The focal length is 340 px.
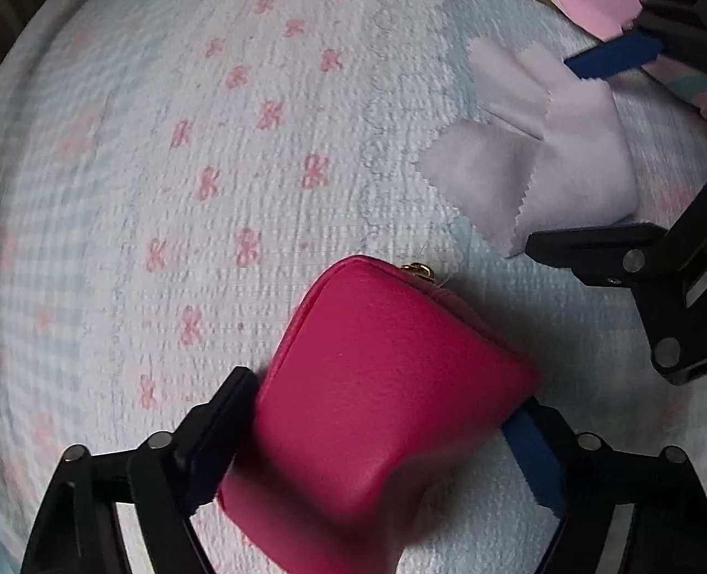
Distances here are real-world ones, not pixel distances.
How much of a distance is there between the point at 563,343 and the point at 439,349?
0.206ft

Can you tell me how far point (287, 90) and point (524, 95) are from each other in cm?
9.2

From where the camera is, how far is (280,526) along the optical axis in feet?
0.22

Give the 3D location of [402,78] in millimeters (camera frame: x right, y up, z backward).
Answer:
(18, 81, -112)

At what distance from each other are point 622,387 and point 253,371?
127 mm

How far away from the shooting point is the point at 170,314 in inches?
4.34

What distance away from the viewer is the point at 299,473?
0.223 ft

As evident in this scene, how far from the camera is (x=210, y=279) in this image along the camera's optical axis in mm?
110

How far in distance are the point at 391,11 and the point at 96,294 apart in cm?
18.3

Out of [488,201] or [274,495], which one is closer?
[274,495]

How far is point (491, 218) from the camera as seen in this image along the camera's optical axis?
9.9 cm

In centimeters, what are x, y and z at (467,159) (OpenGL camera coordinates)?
(3.5, 4.0, -9.8)

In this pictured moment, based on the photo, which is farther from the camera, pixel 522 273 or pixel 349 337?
pixel 522 273

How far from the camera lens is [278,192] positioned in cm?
11.1

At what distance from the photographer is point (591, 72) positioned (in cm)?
9.4

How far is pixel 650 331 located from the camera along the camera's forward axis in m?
0.06

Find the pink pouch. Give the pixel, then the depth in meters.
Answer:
[376, 430], 0.060 meters

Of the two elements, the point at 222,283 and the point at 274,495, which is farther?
the point at 222,283
